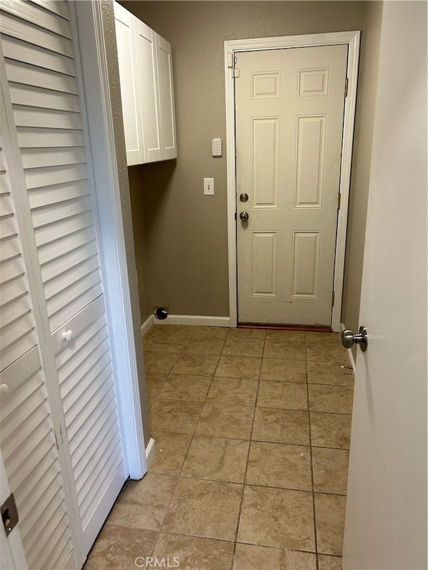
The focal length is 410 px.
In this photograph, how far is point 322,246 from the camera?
3.16 metres

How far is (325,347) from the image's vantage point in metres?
3.09

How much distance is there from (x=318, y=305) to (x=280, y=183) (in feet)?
3.37

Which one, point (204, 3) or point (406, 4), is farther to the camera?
point (204, 3)

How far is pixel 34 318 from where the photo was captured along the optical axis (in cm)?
114

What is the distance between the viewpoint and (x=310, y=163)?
117 inches

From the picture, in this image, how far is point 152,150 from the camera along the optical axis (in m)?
2.58

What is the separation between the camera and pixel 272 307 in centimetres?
339

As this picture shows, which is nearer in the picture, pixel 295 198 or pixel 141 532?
pixel 141 532

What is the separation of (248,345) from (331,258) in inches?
37.0

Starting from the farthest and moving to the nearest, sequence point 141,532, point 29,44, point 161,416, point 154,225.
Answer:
point 154,225 > point 161,416 > point 141,532 > point 29,44

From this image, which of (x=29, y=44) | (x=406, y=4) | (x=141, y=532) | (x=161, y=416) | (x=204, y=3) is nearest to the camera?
(x=406, y=4)

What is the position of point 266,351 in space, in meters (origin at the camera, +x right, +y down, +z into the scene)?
(0.40, 0.50, 3.06)

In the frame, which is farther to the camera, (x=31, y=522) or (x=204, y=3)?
(x=204, y=3)

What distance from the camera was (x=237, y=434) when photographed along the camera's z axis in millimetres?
2182

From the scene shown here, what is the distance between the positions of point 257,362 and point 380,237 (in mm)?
2018

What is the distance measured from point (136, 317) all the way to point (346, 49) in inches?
91.3

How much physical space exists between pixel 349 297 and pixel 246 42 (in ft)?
6.37

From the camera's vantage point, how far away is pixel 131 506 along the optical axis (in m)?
1.74

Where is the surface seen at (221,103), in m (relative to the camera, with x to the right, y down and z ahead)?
(0.05, -1.33, 2.96)

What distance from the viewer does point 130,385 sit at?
67.4 inches

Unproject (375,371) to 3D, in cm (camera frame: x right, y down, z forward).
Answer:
(42, 22, 104)

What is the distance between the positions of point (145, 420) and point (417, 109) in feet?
5.52
